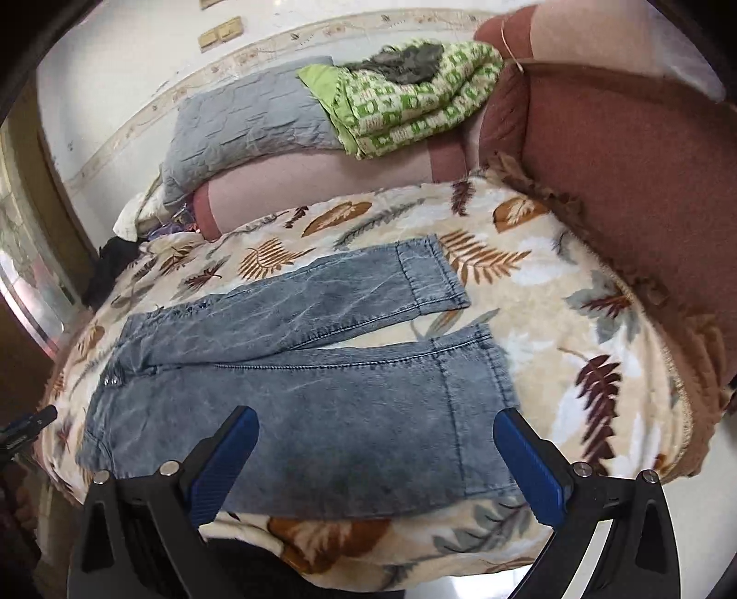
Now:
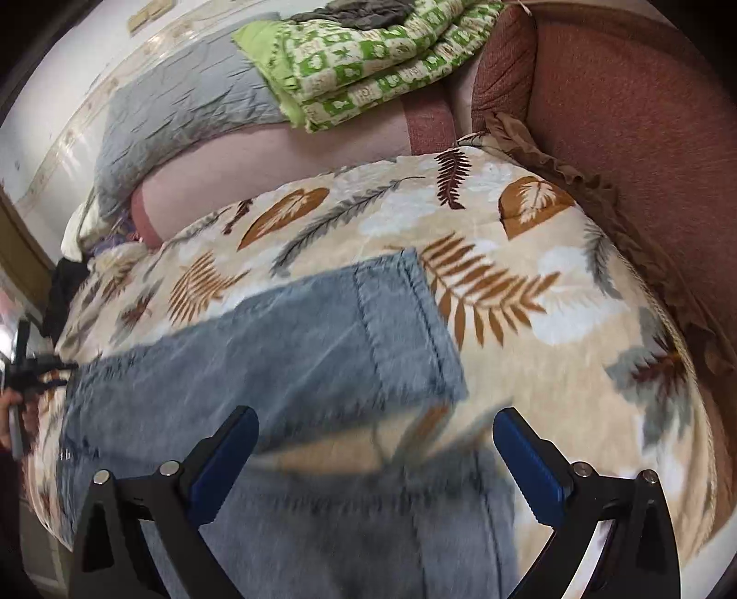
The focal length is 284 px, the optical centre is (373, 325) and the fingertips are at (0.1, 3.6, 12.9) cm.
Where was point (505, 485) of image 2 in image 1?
[500, 348]
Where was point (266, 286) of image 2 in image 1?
[332, 253]
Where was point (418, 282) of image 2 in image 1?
[438, 251]
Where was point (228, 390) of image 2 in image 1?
[309, 303]
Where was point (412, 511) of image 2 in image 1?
[439, 359]
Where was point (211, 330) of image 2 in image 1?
[286, 279]
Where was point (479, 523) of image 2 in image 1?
[485, 364]
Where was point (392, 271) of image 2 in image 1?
[421, 245]
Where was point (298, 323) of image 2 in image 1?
[358, 271]
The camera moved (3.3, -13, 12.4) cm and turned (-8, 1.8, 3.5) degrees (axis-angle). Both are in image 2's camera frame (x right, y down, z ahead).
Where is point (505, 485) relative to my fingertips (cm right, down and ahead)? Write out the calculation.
Match in image 1: (500, 348)
Lens distortion: too large to triangulate
Depth by eye ≈ 15.0 cm
Right of the camera ≈ 8.7 cm
Down from the camera ≈ 10.6 cm
From the fingertips = (right, down, depth) - fingertips = (8.7, 10.6, 15.0) - (0.1, 3.6, 12.9) = (8.6, 7.0, 2.1) cm
Would closing now pinch that exact spot? no
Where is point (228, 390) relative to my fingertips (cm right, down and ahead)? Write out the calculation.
Match in image 1: (309, 303)
Lens distortion: too large to triangulate
Depth by eye ≈ 22.8 cm
Right of the camera ≈ -13.1 cm
Down from the camera ≈ 5.9 cm
From the fingertips = (right, down, depth) - fingertips = (-13.1, 5.9, 22.8) - (0.1, 3.6, 12.9) = (-13.2, 2.3, 9.9) cm
Would closing now pinch that exact spot? no
